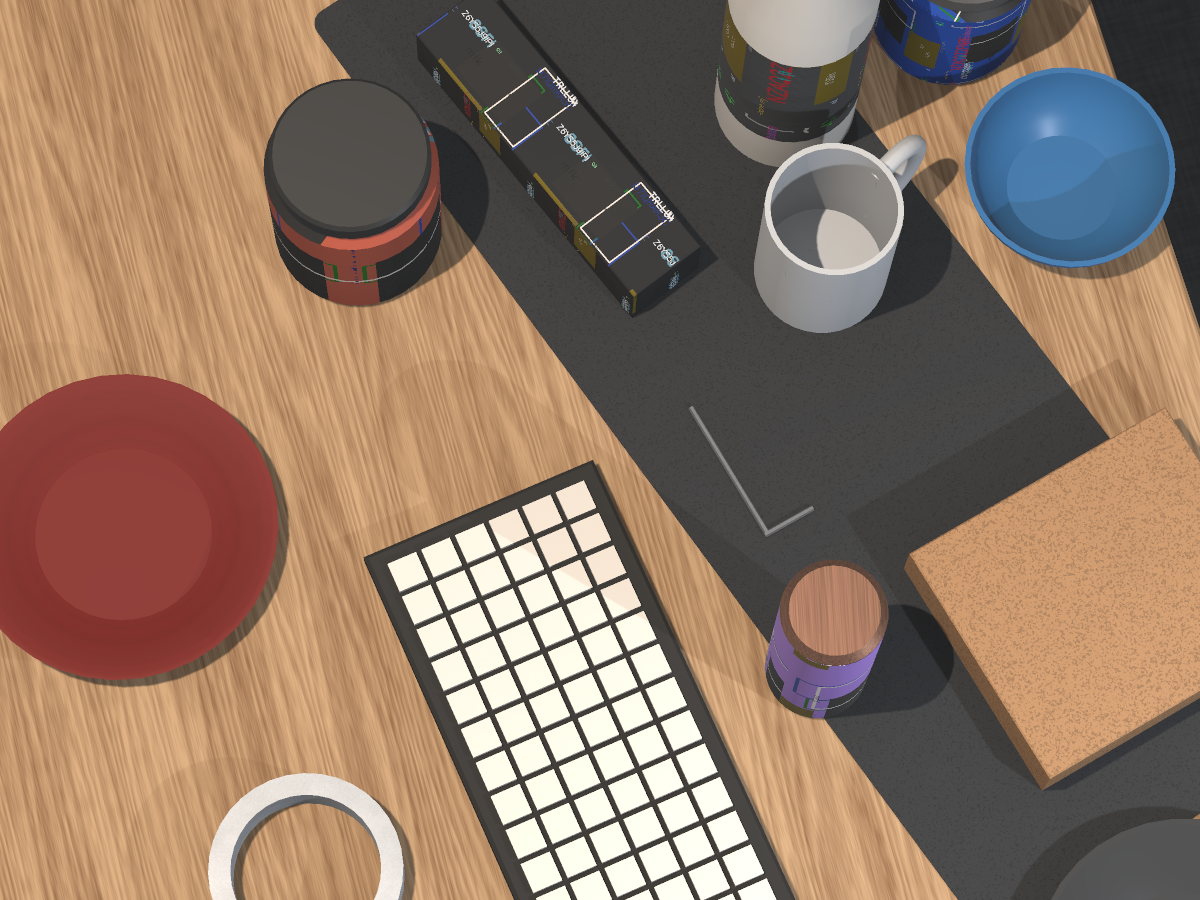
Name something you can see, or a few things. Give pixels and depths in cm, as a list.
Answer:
- hex key (739,486): 212.4 cm
- plate (130,526): 211.2 cm

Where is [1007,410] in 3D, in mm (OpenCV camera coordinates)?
(215, -21, 2141)

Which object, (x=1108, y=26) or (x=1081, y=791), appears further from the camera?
(x=1108, y=26)

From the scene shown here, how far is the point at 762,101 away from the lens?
2.089 m

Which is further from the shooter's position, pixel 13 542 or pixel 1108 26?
pixel 1108 26

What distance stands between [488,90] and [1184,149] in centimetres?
97.1

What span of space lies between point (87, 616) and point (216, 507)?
0.287ft

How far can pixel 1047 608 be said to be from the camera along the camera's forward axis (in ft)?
6.819

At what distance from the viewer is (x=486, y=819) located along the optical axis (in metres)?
2.065

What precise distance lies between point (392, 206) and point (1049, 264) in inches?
13.83

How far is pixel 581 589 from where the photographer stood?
209.5cm

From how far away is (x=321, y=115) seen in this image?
205.3 cm

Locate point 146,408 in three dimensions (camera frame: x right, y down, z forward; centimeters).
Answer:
(-23.7, -2.2, 211.8)

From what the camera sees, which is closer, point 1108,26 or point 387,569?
point 387,569

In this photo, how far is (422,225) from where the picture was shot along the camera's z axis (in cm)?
207.5

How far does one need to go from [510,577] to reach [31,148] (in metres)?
0.351

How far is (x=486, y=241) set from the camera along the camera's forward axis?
7.089 feet

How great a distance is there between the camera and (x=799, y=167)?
2088mm
